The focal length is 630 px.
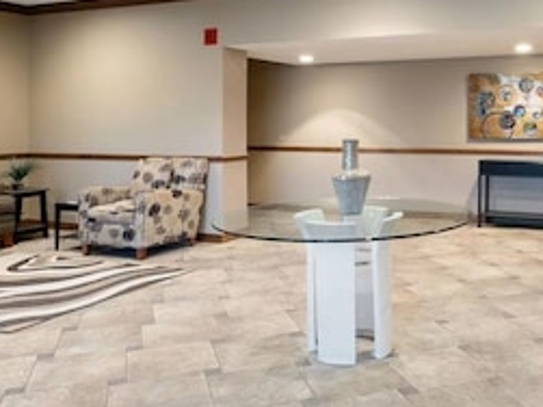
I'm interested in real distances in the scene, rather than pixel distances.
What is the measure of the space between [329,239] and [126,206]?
142 inches

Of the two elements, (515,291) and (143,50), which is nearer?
(515,291)

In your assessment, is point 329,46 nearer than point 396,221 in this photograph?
No

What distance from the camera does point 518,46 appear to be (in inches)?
237

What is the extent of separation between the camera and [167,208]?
636 centimetres

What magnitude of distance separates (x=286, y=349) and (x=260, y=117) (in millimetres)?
5582

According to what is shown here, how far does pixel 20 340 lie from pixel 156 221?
2.30 meters

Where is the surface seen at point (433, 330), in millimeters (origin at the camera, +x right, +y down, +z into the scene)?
(968, 742, 3745)

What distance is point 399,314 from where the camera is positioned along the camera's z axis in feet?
13.4

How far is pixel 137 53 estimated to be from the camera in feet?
23.5

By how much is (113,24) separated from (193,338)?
457 cm

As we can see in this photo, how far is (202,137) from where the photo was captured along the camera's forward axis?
22.5ft

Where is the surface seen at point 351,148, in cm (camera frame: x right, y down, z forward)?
(48, -33, 369)

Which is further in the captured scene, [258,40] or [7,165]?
[7,165]

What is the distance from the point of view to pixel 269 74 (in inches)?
341

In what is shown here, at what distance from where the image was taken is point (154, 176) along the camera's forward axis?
6.87 meters

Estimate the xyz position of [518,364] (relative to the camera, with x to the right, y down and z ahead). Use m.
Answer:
(1.25, 0.82, 3.15)

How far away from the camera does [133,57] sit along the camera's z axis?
23.7ft

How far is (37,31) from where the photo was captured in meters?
7.89

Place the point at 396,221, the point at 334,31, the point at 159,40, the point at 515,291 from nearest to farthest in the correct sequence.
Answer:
the point at 396,221
the point at 515,291
the point at 334,31
the point at 159,40

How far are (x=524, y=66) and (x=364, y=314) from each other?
4553 mm

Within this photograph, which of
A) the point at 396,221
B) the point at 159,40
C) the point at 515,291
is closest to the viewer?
the point at 396,221

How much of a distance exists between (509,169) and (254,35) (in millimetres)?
3211
